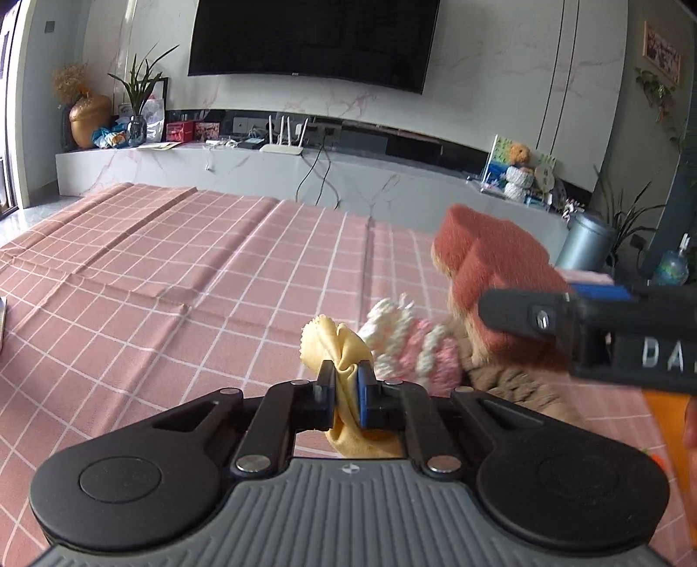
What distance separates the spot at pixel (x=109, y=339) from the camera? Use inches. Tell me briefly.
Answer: The depth of the spot at pixel (x=109, y=339) is 9.2 inches.
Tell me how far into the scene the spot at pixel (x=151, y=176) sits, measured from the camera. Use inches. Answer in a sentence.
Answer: The estimated depth of the spot at pixel (x=151, y=176) from the camera is 56.9 inches.
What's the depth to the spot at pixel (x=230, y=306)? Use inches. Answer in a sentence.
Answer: In camera coordinates, the spot at pixel (x=230, y=306) has a depth of 11.9 inches.
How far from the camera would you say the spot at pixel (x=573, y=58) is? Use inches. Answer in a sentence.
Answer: The photo places the spot at pixel (x=573, y=58) at a depth of 42.0 inches.
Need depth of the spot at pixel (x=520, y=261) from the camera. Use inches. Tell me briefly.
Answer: The spot at pixel (x=520, y=261) sits 6.1 inches from the camera.
